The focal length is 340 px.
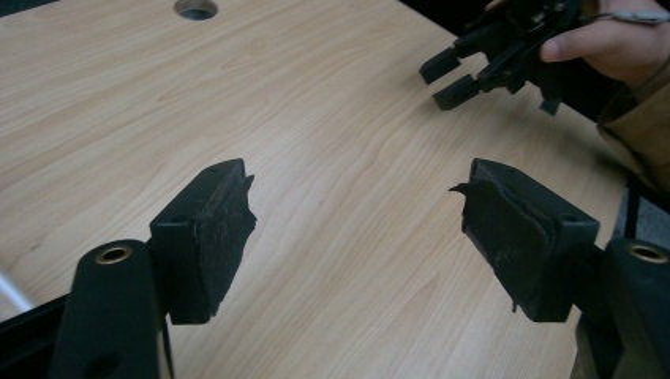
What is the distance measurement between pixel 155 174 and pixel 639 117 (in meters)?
0.452

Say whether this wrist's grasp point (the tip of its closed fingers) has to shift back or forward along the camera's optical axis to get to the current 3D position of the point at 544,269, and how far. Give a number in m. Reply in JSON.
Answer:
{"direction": "back", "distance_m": 0.035}

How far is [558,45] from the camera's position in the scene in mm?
289

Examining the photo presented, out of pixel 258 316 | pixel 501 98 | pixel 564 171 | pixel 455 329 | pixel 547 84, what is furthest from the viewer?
pixel 501 98

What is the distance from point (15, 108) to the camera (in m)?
0.287

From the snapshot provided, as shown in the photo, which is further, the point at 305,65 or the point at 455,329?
the point at 305,65

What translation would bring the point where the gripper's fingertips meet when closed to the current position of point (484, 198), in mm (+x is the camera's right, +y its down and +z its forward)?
(37, 7, -13)

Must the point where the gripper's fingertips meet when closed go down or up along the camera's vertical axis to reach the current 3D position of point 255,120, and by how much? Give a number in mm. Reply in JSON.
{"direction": "up", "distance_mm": 63}

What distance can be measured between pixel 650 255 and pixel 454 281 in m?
0.232

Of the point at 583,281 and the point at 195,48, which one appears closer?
the point at 583,281

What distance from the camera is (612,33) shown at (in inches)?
11.15

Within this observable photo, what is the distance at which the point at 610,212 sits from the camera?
1.203 feet

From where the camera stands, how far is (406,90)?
40.7 cm

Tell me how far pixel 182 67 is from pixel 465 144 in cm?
31.2

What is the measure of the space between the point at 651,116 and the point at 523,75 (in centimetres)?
13.8

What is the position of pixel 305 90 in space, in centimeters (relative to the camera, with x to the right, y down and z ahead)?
(-3.2, -10.7, 37.0)

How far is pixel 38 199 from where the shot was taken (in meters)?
0.252

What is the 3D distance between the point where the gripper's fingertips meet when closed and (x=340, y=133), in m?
0.245

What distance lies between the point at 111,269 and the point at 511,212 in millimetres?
88

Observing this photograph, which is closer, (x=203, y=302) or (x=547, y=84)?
(x=203, y=302)

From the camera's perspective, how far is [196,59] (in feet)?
1.189

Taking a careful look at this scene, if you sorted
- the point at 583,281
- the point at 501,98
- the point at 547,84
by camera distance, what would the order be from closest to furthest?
the point at 583,281
the point at 547,84
the point at 501,98

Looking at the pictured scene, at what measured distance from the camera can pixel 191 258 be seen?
71 mm

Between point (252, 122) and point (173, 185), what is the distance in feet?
0.316

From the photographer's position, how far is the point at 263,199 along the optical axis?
290 millimetres

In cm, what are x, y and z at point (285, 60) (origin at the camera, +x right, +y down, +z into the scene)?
(-5.7, -14.7, 39.0)

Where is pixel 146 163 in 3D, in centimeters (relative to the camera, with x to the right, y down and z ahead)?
(-15.8, -2.2, 28.6)
